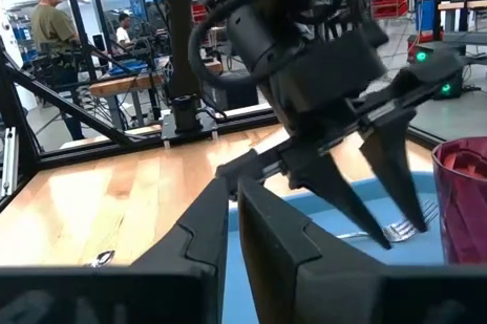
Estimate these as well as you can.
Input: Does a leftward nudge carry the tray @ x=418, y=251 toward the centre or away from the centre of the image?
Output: Toward the centre.
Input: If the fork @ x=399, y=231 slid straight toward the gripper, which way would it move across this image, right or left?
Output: Left.
